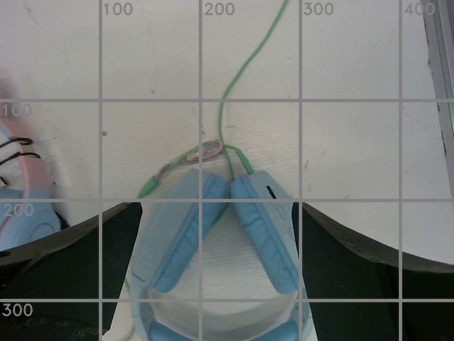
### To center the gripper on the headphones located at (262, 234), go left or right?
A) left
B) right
B

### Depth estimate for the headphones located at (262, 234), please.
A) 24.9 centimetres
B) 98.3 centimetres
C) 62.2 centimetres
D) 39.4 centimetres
A

